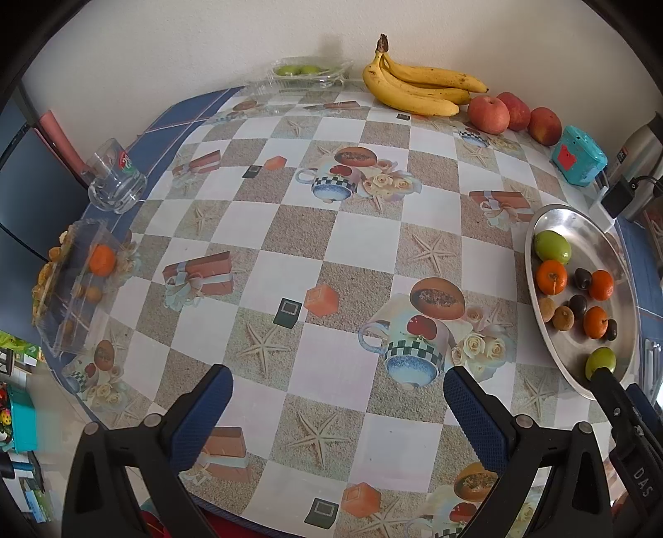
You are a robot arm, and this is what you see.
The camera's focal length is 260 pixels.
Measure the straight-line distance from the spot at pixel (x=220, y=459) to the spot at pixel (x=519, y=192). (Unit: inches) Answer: 17.6 in
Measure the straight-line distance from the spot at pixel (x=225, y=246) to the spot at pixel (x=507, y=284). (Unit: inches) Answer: 11.5 in
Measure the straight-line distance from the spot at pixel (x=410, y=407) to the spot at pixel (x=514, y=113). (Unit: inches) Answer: 18.9 in
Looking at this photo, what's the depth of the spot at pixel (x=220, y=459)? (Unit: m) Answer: 0.168 m
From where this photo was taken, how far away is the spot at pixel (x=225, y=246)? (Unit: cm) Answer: 25.0 cm
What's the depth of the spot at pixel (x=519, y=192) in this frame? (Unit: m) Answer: 0.253 m
